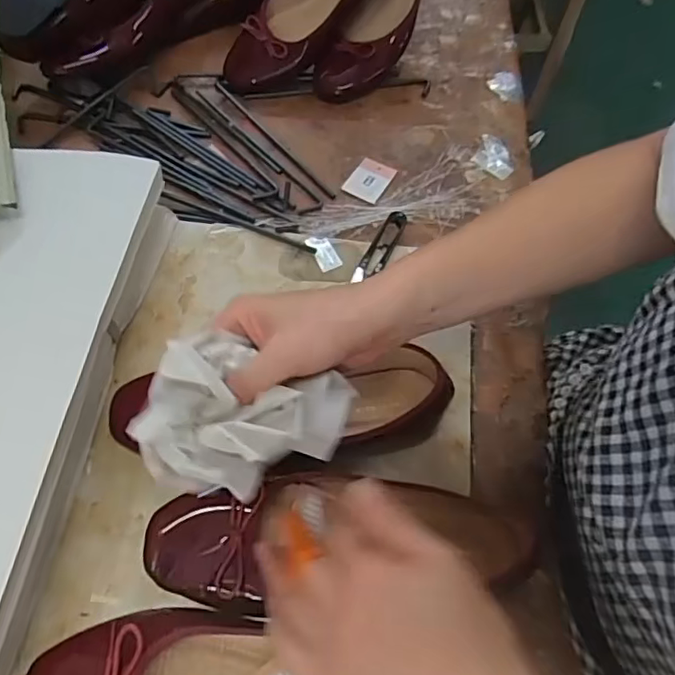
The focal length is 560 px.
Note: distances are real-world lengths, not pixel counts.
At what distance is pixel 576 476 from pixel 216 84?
1.758ft

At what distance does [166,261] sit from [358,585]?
32.6 centimetres

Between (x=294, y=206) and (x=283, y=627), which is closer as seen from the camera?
(x=283, y=627)

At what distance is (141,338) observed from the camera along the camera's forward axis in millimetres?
470

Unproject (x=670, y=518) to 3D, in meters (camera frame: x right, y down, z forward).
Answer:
(0.139, 0.074, 0.262)

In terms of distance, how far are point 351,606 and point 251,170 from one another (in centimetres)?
41.3

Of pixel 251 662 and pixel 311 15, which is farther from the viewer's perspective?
pixel 311 15

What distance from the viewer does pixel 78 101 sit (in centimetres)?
60.8

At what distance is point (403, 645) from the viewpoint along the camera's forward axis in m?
0.277

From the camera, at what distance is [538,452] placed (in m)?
0.445

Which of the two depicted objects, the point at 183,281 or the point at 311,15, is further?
the point at 311,15

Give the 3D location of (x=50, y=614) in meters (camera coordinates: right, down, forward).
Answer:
(-0.192, 0.181, 0.382)

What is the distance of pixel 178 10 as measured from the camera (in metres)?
0.633

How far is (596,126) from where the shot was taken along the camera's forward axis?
163.4 cm

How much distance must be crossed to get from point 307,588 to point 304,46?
532mm

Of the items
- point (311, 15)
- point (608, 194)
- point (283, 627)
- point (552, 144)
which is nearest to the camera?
point (283, 627)

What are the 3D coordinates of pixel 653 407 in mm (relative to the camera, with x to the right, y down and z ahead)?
(146, 30, 282)

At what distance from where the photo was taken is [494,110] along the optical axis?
0.619 meters

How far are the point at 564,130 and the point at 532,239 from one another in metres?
1.466

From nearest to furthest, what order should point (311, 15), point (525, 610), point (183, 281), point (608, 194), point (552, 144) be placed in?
point (608, 194), point (525, 610), point (183, 281), point (311, 15), point (552, 144)

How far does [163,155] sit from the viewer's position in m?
0.562

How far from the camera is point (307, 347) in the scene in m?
0.313

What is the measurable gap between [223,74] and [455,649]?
0.615 meters
